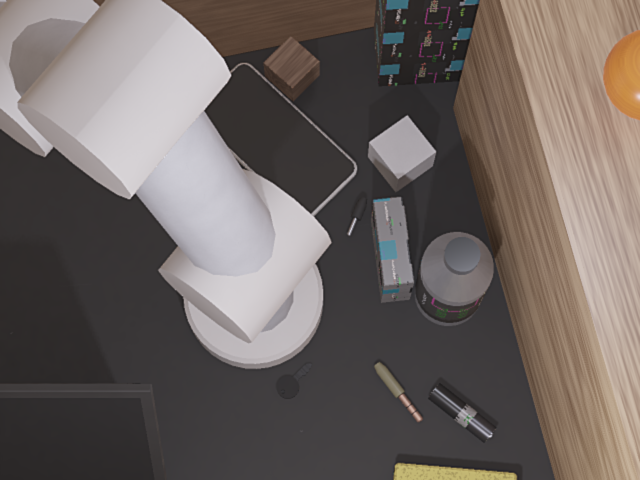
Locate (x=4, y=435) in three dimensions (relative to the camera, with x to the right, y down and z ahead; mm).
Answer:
(-259, 160, 1215)

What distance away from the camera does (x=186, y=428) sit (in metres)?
1.352

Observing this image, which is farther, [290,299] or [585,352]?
[290,299]

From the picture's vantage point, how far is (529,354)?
132.4 cm

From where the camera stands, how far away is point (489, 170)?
1312 mm

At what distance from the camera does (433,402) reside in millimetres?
1346

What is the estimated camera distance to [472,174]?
140.5 cm

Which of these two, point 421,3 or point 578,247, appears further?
point 421,3

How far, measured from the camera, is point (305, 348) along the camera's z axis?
1370 millimetres

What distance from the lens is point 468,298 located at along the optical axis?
4.171 ft

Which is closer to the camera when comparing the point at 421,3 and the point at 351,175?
the point at 421,3

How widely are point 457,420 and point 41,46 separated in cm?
53.4

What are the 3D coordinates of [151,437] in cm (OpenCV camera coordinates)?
(-13.9, 16.3, 121.8)

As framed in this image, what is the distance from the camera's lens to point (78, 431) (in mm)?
1210

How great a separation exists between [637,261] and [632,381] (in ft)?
0.284

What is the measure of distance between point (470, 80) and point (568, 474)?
353 mm

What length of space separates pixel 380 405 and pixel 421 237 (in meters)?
0.164
